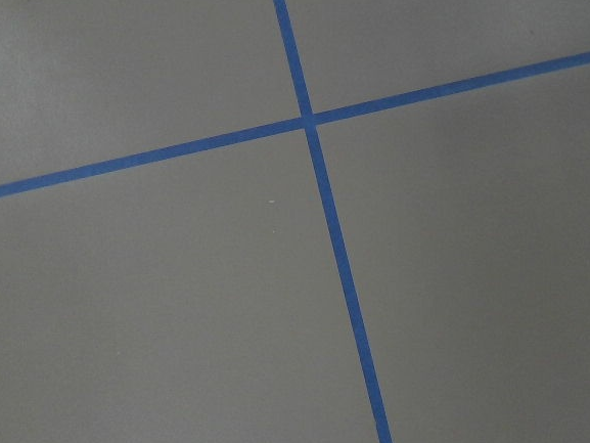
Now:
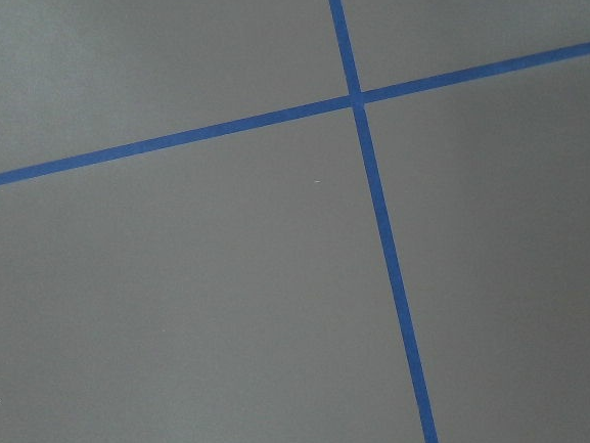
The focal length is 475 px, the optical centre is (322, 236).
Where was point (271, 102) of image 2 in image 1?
[224, 125]
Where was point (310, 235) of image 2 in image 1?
[264, 255]
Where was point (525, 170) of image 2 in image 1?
[472, 188]
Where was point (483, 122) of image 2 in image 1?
[430, 142]
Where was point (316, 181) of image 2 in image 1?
[269, 202]
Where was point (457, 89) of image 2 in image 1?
[405, 110]
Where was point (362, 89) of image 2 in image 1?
[313, 111]
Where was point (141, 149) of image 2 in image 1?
[93, 172]
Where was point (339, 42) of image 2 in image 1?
[290, 65]
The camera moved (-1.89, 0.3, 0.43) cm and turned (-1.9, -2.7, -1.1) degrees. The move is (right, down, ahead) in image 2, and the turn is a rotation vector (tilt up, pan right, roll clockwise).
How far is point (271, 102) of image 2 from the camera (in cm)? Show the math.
In image 1: (224, 125)
Lens distortion: small
With the camera's turn undone = (224, 125) rotated by (1.9, 2.7, 1.1) degrees = (249, 108)
Shift in x = 249 − 271 = -22 px
Pixels from centre = 249 − 322 = -73 px
Depth = (focal length × move right − pixels from centre × move ahead) ÷ shift = (475 × (-1.89) − (-73) × 0.43) ÷ (-22) = (-897.75 − (-31.39)) ÷ (-22) = -866.36 ÷ (-22) = 39.4 cm
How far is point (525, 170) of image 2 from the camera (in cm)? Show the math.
In image 1: (472, 188)
Lens distortion: small
With the camera's turn undone = (472, 188) rotated by (1.9, 2.7, 1.1) degrees = (499, 174)
Shift in x = 499 − 525 = -26 px
Pixels from centre = 499 − 322 = 177 px
Depth = (focal length × move right − pixels from centre × move ahead) ÷ shift = (475 × (-1.89) − 177 × 0.43) ÷ (-26) = (-897.75 − 76.11) ÷ (-26) = -973.86 ÷ (-26) = 37.5 cm
